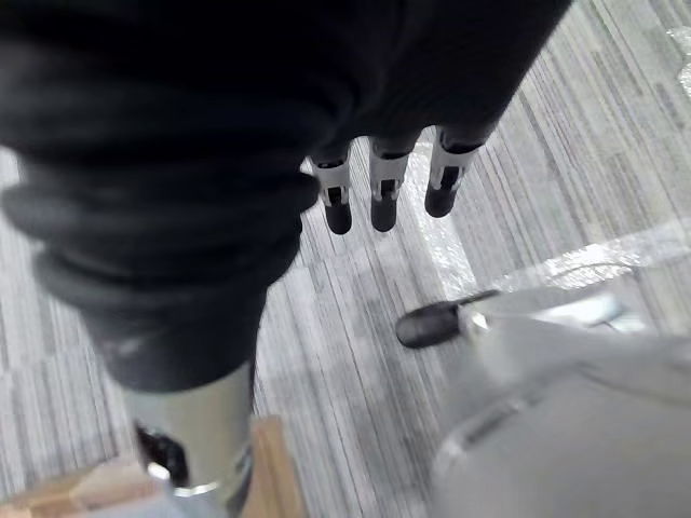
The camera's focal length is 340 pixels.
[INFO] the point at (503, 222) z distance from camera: 0.57 m
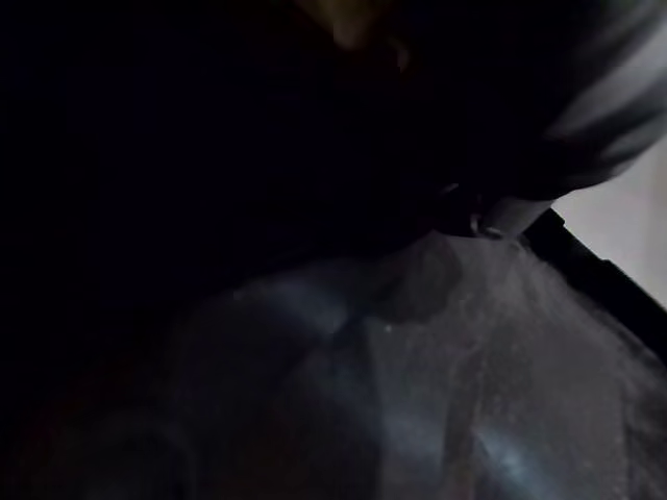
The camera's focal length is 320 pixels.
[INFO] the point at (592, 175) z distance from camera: 0.09 m
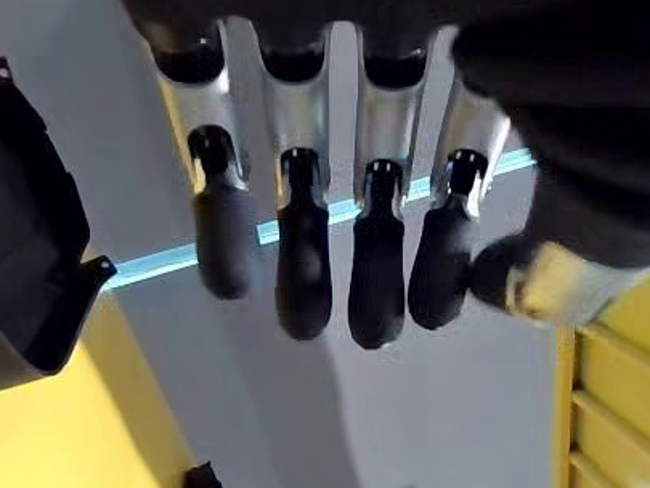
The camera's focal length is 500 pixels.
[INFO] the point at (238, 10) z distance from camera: 0.07 m
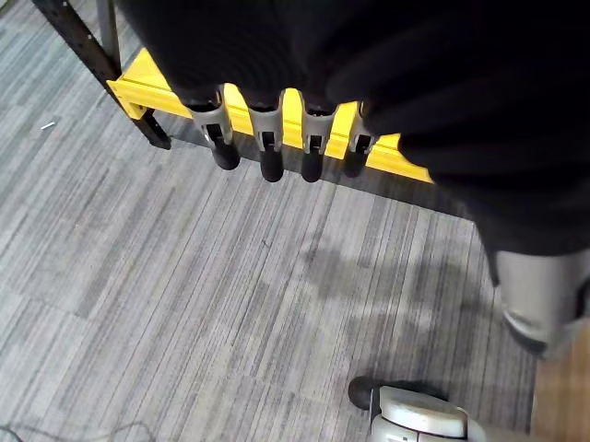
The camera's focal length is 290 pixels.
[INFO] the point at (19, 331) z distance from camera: 0.65 m
